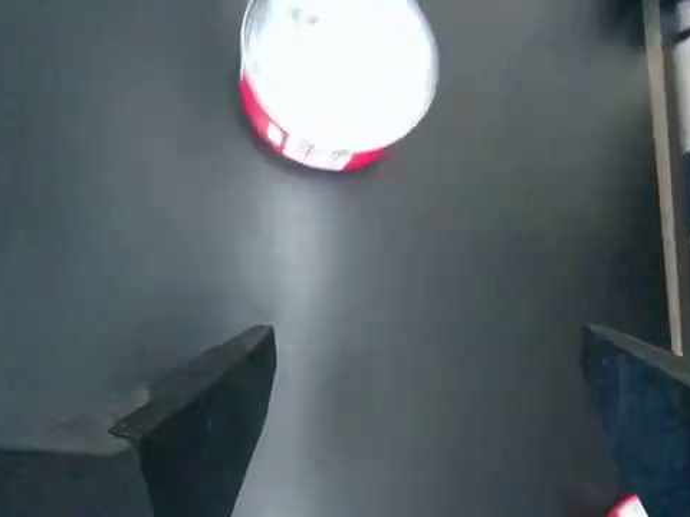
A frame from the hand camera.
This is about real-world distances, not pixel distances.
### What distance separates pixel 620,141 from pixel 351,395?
roughly 238 millimetres

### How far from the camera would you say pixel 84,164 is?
Looks like 211 millimetres.

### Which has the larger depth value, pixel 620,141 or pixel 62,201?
I'd go with pixel 620,141.

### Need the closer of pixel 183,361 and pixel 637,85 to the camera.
The closer one is pixel 183,361.

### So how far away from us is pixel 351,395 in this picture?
Looks like 231 millimetres.

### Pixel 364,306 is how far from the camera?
237 millimetres.

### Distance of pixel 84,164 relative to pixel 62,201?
Best guess: 18 millimetres.

